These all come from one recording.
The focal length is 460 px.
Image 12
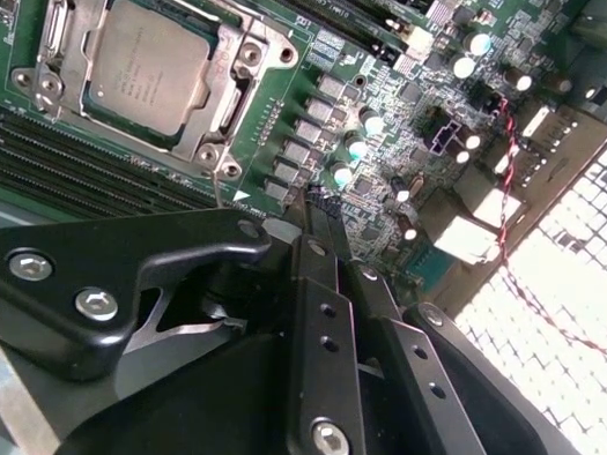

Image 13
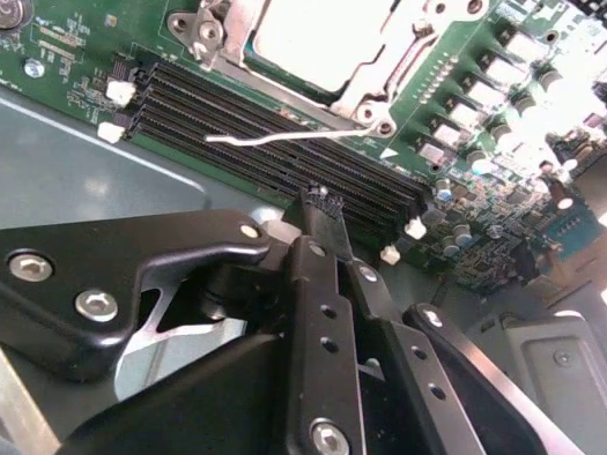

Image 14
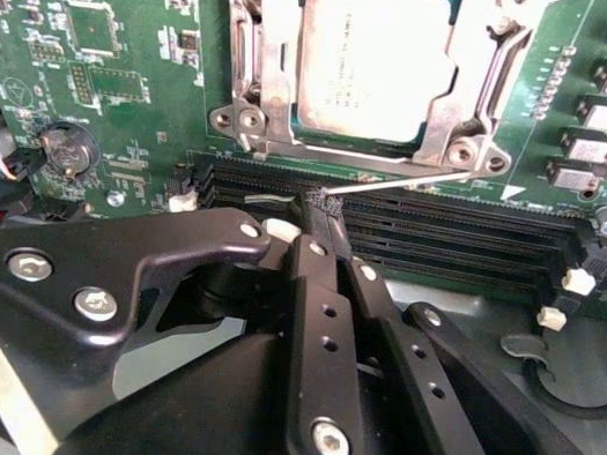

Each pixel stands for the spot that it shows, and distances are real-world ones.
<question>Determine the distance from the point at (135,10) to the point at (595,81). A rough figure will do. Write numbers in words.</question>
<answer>Fourteen centimetres.</answer>
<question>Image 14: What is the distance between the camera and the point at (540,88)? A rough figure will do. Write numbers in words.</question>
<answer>Fourteen centimetres.</answer>
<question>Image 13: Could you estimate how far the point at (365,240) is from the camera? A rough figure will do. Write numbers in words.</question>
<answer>Twenty-four centimetres.</answer>
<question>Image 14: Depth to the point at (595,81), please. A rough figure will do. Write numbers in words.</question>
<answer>Thirteen centimetres.</answer>
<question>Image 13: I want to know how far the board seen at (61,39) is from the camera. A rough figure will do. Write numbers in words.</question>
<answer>Eighteen centimetres.</answer>
